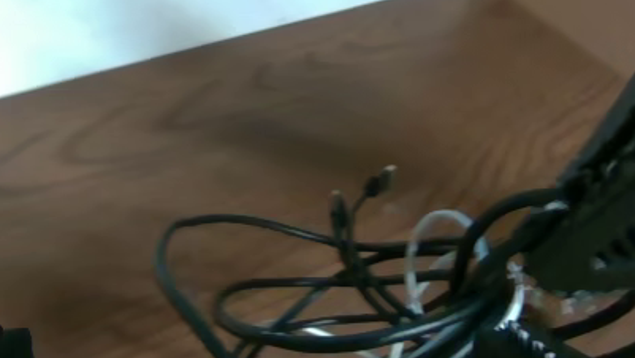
In the depth comparison of the surface at column 344, row 295 and the surface at column 51, row 320, the closer one is the surface at column 51, row 320.
In the depth comparison of the surface at column 10, row 160 and the surface at column 265, row 106, the closer one is the surface at column 10, row 160.
In the depth comparison of the surface at column 268, row 89 and the surface at column 520, row 48, the closer one is the surface at column 268, row 89.
The distance between the lens and the surface at column 284, row 138 is 57.4 centimeters.
The direct distance between the surface at column 51, row 320 and the surface at column 265, row 106 works out to 32.8 centimeters.
